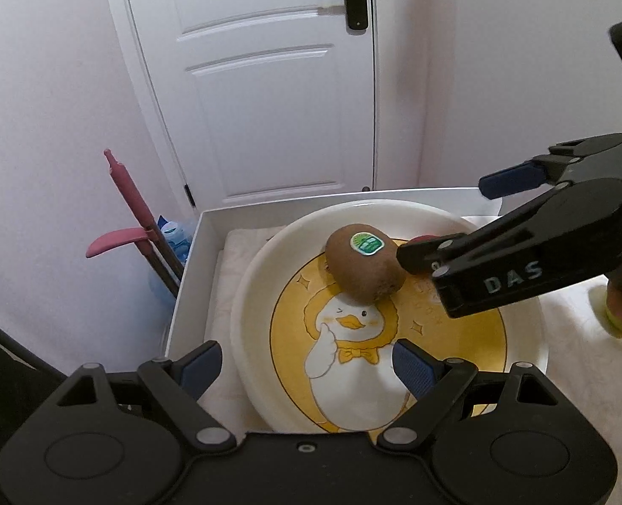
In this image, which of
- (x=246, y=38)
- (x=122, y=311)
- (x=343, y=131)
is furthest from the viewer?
(x=343, y=131)

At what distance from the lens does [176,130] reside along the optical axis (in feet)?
3.335

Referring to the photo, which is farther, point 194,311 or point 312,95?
point 312,95

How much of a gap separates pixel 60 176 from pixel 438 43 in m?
1.105

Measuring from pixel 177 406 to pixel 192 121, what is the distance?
1.129 m

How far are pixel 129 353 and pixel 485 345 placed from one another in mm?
864

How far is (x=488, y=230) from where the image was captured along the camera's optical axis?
0.122 metres

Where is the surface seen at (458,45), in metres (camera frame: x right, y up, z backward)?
(0.406, 0.585, -0.679)

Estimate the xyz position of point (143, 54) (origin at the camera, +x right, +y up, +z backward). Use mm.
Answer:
(-548, 666, -794)

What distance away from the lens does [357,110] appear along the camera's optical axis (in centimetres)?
103.4

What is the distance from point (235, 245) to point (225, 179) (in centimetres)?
101.4

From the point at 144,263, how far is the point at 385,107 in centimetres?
96.7

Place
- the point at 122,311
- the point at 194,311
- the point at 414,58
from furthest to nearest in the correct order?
the point at 414,58 → the point at 122,311 → the point at 194,311

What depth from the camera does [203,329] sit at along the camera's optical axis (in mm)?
205

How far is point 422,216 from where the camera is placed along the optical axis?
0.793ft

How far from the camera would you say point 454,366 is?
0.310ft

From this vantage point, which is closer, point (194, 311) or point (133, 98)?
point (194, 311)

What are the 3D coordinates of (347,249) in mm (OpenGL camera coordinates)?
(24, 2, -207)

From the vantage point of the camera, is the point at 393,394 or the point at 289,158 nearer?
the point at 393,394

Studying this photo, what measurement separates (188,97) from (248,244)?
93.3cm

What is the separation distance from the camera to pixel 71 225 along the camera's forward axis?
579 millimetres

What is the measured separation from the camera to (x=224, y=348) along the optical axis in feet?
0.652

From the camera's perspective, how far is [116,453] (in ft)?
0.149
